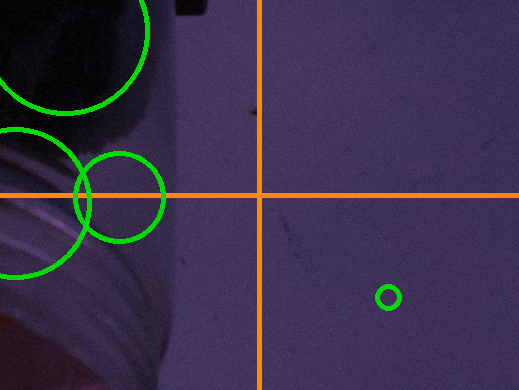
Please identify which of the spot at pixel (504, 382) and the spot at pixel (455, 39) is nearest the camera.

the spot at pixel (455, 39)

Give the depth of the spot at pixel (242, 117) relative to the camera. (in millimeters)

roughly 331 millimeters

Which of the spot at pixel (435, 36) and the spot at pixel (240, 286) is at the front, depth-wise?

the spot at pixel (435, 36)

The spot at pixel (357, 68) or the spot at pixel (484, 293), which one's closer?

the spot at pixel (357, 68)

